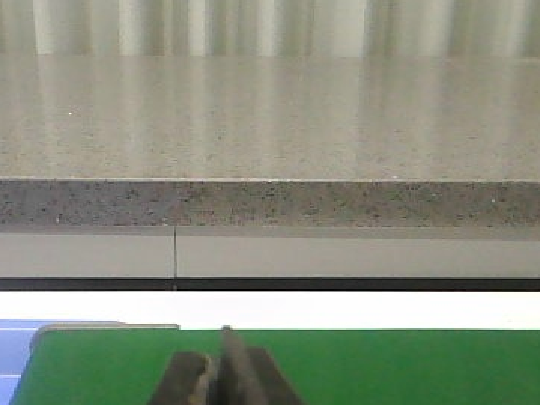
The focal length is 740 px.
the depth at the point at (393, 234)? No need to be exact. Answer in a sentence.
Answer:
In this image, the depth of the point at (393, 234) is roughly 59 cm.
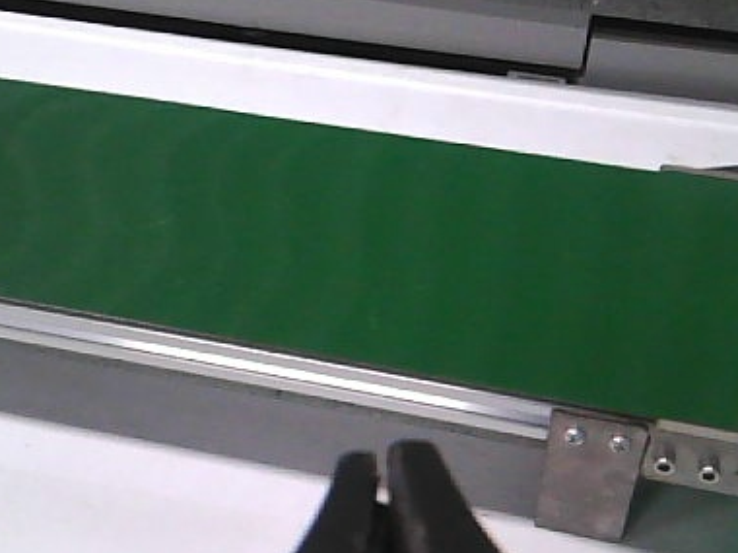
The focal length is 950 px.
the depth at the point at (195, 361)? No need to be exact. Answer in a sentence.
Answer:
In this image, the depth of the point at (195, 361) is roughly 36 cm.
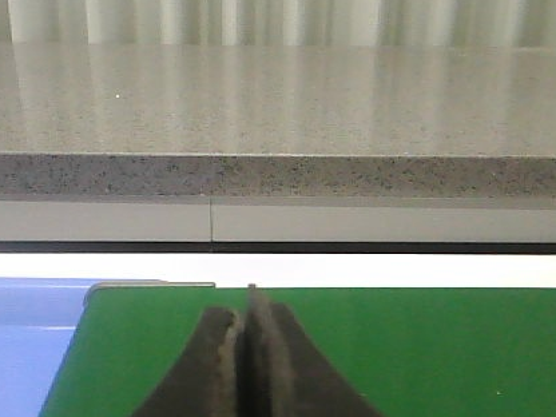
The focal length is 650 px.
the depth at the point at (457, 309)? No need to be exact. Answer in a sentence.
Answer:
In this image, the depth of the point at (457, 309) is roughly 39 cm.
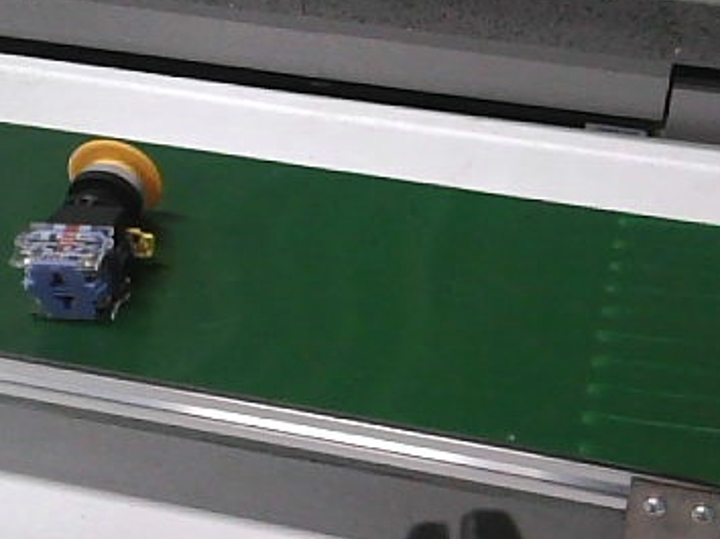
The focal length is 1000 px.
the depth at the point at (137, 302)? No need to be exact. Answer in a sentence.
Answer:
In this image, the depth of the point at (137, 302) is roughly 40 cm.
